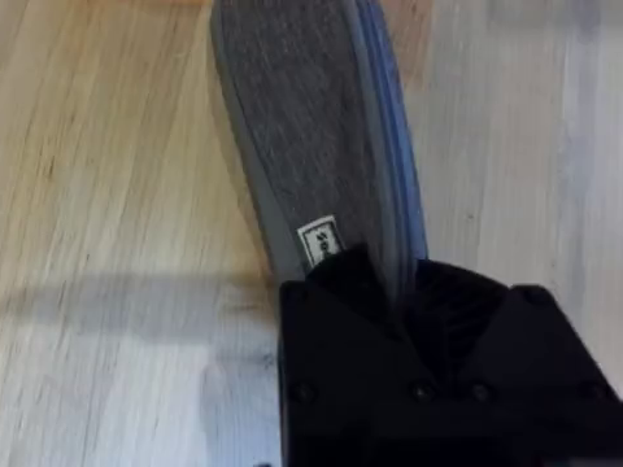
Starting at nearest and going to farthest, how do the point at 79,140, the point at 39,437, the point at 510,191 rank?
1. the point at 39,437
2. the point at 79,140
3. the point at 510,191

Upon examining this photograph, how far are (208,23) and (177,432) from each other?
8.73 inches

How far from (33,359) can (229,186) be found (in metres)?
0.130

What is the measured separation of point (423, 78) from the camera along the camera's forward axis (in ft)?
0.959

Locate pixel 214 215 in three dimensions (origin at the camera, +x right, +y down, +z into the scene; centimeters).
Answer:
(-5.2, -0.9, 24.9)

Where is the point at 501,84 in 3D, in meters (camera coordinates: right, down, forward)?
(0.116, -0.091, 0.303)

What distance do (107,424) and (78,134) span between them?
0.488 ft

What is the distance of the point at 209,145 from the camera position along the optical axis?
0.256 m

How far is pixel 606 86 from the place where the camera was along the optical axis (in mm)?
320

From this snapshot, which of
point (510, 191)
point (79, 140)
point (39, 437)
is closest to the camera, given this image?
point (39, 437)

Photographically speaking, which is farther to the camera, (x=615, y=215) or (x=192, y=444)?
(x=615, y=215)

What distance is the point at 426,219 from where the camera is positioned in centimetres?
27.6

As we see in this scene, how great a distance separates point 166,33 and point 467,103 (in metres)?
0.182

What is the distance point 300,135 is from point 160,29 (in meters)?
0.124

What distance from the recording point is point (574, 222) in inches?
11.66

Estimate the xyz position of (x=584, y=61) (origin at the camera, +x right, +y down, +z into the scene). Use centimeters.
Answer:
(17.4, -11.0, 32.0)

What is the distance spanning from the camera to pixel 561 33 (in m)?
0.321

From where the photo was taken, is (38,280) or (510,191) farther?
(510,191)

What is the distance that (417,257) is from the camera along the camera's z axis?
0.173m

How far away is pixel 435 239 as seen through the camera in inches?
10.81

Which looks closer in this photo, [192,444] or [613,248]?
[192,444]

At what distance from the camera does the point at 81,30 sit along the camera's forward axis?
25.2 centimetres

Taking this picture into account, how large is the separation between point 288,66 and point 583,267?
0.695ft
